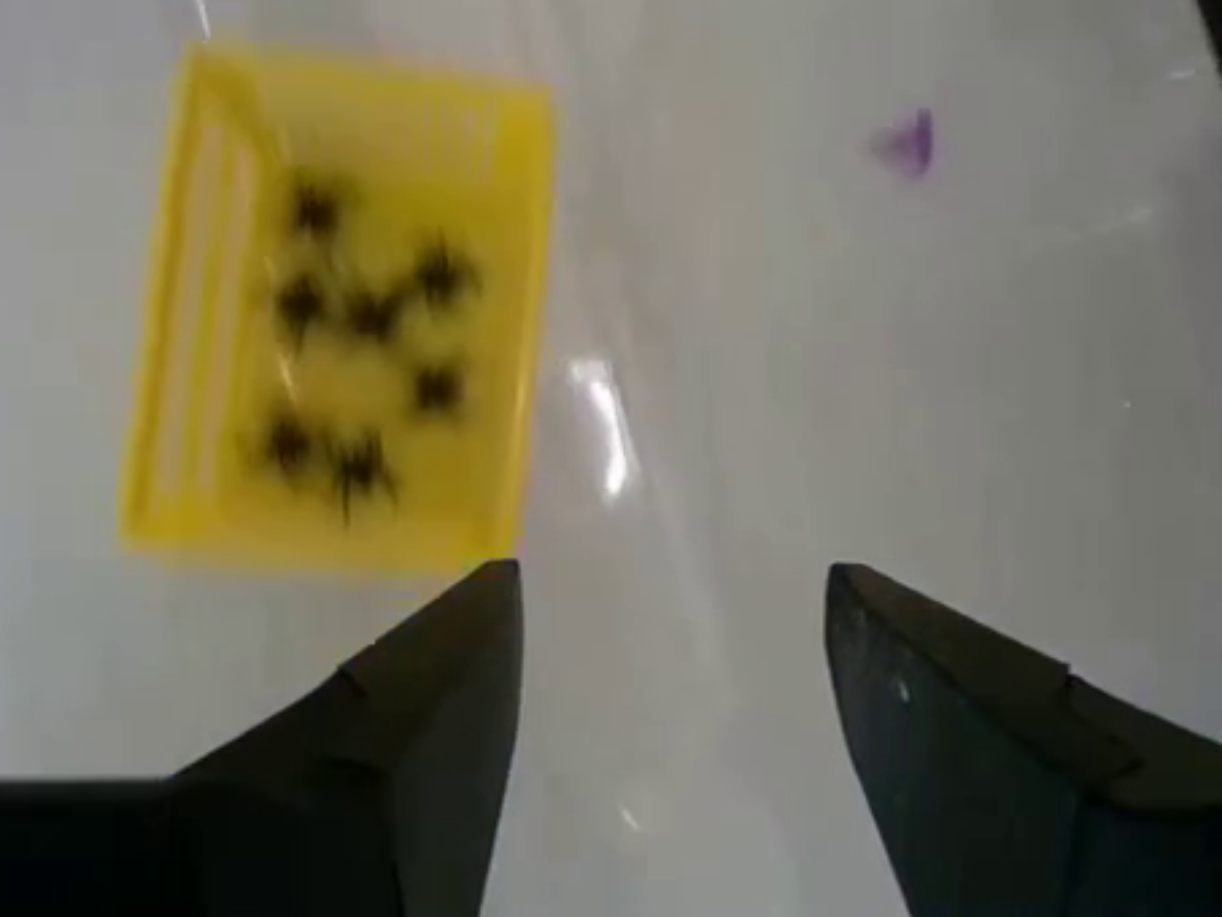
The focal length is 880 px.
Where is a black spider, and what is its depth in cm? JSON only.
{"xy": [360, 462], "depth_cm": 30.7}
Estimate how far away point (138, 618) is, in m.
0.30
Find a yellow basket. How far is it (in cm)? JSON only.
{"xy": [354, 171], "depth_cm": 31.2}
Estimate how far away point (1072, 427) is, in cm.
34.9
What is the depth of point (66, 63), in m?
0.31
